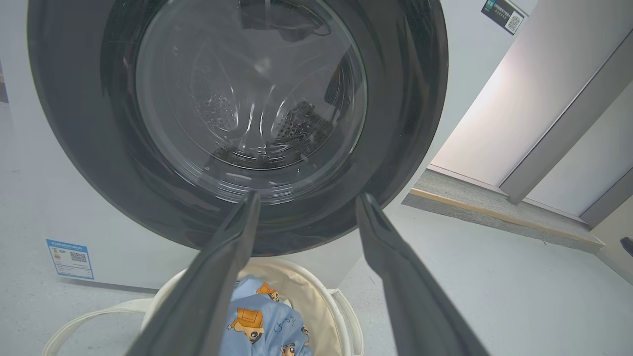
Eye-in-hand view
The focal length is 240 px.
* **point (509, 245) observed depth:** 1307 mm.
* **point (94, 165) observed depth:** 283 mm.
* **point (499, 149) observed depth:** 1628 mm.
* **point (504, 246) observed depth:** 1269 mm.
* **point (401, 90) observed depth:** 309 mm.
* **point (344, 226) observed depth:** 418 mm.
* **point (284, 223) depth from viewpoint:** 407 mm.
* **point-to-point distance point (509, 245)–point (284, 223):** 1477 mm.
